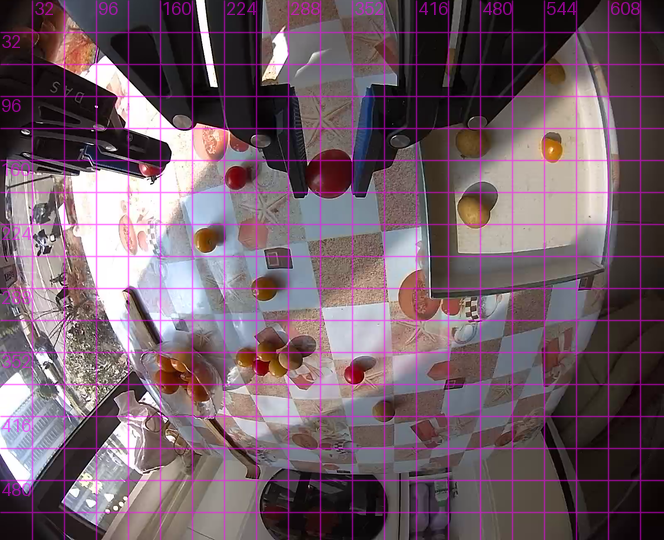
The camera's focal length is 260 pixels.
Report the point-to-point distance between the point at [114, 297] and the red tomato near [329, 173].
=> Just about 15.4 inches.
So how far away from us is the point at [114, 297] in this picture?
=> Its depth is about 11.4 inches.
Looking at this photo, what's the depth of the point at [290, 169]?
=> 3.8 inches from the camera.
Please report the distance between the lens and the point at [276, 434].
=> 13.2 inches from the camera.
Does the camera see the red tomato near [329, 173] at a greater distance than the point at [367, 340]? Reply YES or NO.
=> NO
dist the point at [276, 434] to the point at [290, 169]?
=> I'd say 15.9 inches.
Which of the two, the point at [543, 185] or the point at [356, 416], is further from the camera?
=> The point at [356, 416], I'd say.
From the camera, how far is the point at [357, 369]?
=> Approximately 9.9 inches.
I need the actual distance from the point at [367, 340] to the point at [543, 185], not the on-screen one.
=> 9.2 inches or so.
